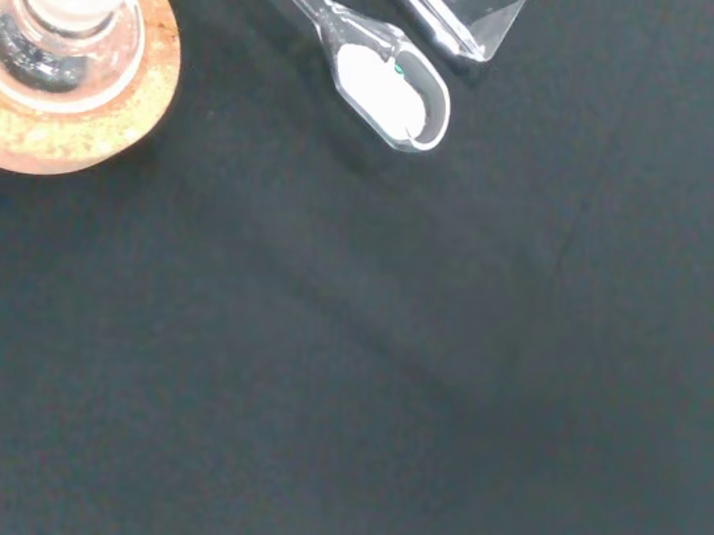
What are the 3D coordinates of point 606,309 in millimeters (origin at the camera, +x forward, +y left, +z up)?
(421, -131, -22)

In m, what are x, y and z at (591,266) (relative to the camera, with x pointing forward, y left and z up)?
(0.416, -0.122, 0.001)

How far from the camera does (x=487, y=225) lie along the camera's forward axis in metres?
0.377

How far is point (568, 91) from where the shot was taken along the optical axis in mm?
413

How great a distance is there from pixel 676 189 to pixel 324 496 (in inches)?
10.85

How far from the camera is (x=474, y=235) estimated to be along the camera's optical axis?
372mm

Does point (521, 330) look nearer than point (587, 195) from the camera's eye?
Yes

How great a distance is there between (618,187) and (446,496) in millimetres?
192

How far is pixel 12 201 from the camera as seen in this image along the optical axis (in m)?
0.264

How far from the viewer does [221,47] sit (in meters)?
0.307

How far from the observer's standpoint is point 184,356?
292 mm

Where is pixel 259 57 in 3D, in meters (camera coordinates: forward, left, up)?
(0.315, 0.038, 0.082)

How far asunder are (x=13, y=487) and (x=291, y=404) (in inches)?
3.97

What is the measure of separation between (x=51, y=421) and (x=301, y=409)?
0.093 meters

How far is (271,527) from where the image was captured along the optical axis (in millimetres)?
307

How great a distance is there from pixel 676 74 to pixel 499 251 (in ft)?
0.584

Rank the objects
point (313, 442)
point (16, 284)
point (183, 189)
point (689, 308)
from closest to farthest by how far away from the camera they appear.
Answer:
point (16, 284), point (183, 189), point (313, 442), point (689, 308)

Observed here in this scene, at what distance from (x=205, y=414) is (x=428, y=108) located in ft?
0.515

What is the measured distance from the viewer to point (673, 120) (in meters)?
0.461

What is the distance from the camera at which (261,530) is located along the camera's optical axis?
12.01 inches

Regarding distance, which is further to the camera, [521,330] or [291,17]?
[521,330]

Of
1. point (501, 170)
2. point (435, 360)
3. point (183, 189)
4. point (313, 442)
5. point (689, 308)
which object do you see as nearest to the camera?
point (183, 189)

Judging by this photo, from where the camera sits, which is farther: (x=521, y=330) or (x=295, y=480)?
(x=521, y=330)
